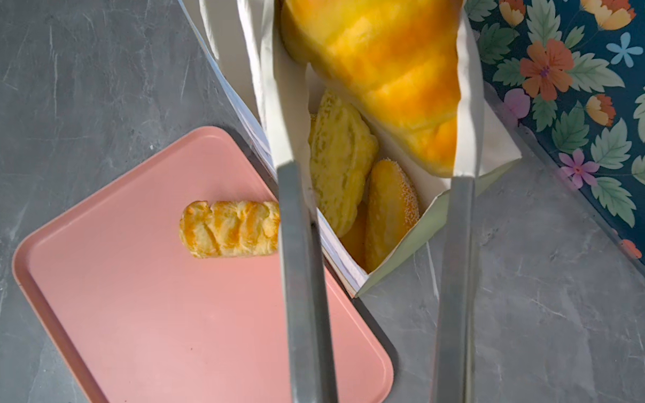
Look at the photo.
How far away does the croissant seen at column 370, row 28 sit from the point where this was shot? Answer in mm. -> 105mm
How far away does the point at column 0, row 98 sit from the point where this was shot? Answer in mm. -> 520mm
How far away does the point at column 254, row 253 sit from the point where this was shot? Answer in mm. -> 419mm
How far away does the point at column 54, row 369 sit from the point where this was shot? Answer in mm. -> 429mm
How far away does the point at column 548, row 153 sit from the point where this was shot? Answer in mm. -> 492mm
How far away does the point at column 625, row 164 sit from the point where this was shot? Answer in mm. -> 397mm
From this vantage point, how far off is the point at column 99, row 194? Answer in mm. -> 471mm
